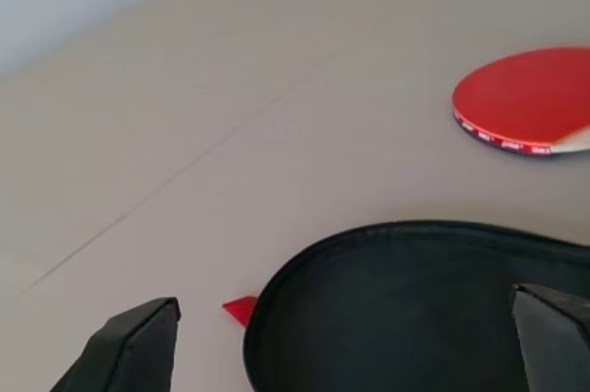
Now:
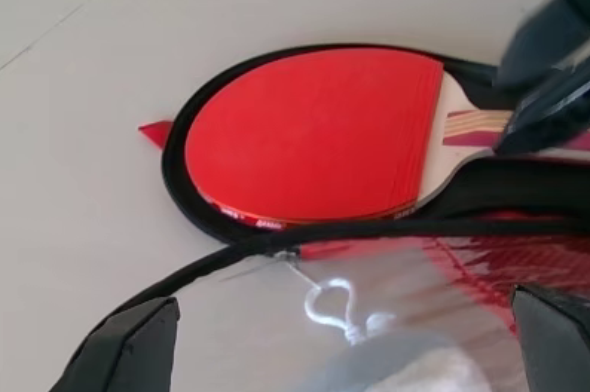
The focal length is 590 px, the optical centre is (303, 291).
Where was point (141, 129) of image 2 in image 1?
[226, 306]
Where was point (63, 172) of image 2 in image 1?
hidden
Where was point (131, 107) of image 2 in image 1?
[218, 280]
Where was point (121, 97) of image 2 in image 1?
[208, 270]
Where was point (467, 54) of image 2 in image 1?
[572, 237]
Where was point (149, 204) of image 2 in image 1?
out of view
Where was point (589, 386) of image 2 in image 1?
on the gripper
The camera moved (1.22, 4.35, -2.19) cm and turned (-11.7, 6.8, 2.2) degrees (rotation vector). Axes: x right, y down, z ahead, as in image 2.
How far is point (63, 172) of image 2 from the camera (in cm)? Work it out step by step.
In image 1: hidden, so can't triangulate
Depth by eye ~ 37.3 cm
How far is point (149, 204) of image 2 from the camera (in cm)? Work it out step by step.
In image 1: out of view, so can't triangulate
Depth by eye ~ 34.6 cm
